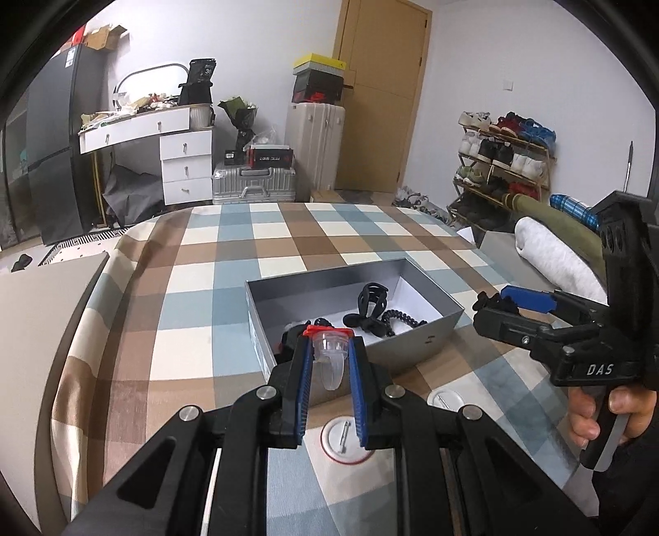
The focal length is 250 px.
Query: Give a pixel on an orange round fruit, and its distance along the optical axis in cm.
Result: I don't see the orange round fruit anywhere in the frame.
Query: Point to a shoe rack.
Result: (502, 153)
